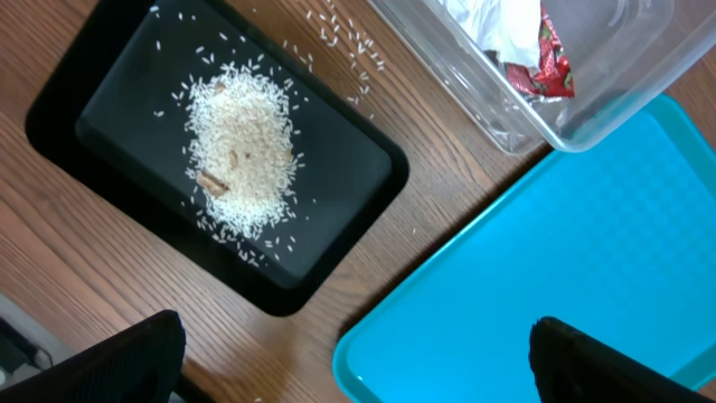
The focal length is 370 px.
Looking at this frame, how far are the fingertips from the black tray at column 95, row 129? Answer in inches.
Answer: I'd put it at 13.5 in.
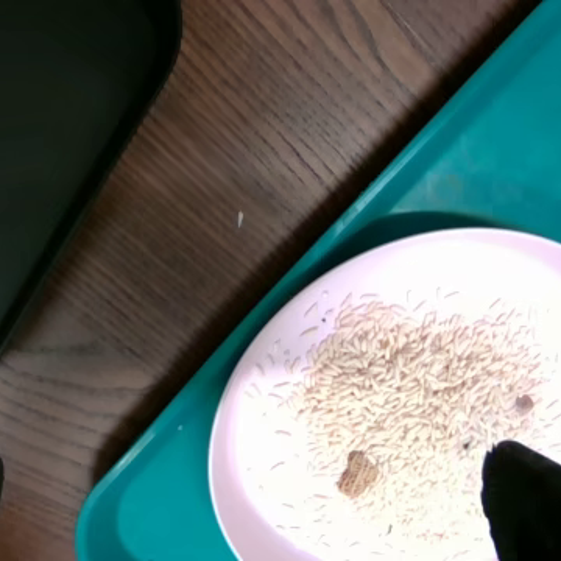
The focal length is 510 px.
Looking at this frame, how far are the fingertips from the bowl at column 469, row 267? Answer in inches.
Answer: I'd put it at 5.2 in.
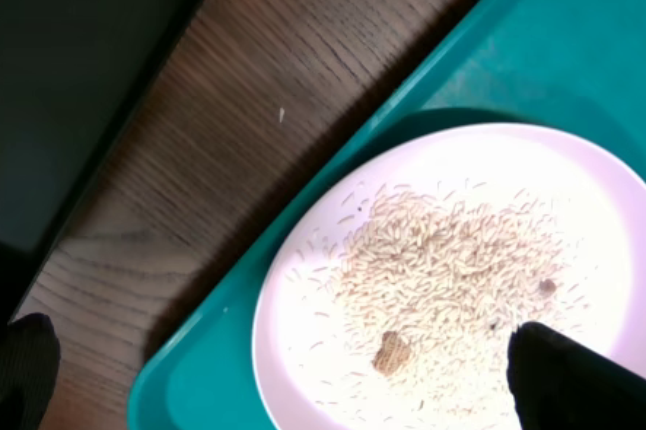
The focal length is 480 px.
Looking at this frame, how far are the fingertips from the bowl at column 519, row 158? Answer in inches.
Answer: I'd put it at 5.5 in.
